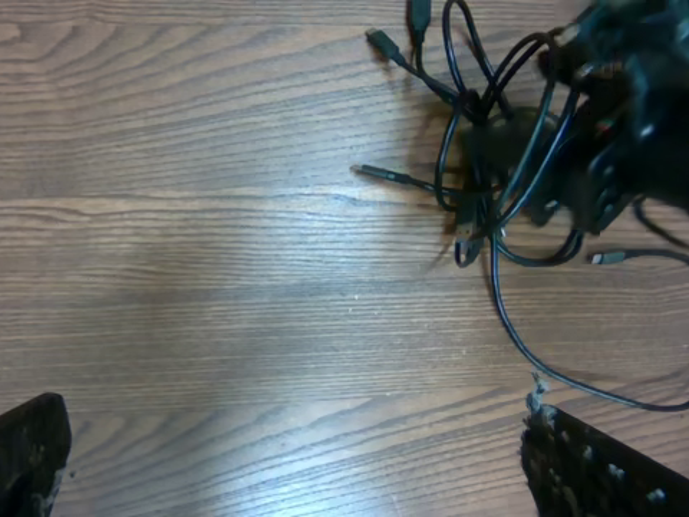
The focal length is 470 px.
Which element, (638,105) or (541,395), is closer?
(638,105)

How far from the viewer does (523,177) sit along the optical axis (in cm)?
27.3

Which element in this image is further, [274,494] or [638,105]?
[274,494]

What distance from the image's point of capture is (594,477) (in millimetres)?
77

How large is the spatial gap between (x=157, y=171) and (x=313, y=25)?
160 millimetres

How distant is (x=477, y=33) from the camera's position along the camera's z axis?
0.373 m

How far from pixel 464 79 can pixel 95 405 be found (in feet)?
1.219

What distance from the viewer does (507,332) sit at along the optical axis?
15.17 inches

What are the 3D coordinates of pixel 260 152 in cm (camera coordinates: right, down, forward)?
(-6.3, -7.8, 34.2)

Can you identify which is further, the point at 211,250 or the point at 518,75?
the point at 518,75

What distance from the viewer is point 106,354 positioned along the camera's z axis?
1.060 feet

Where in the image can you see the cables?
(487, 213)

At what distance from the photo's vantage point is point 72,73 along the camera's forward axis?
31.3 centimetres

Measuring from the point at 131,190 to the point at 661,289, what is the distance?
433 millimetres

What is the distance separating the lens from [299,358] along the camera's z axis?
0.352 meters

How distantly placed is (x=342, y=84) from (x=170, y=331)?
224 mm

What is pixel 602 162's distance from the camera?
0.243 m

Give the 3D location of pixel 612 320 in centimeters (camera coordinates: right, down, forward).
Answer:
(22.0, 5.2, 40.4)
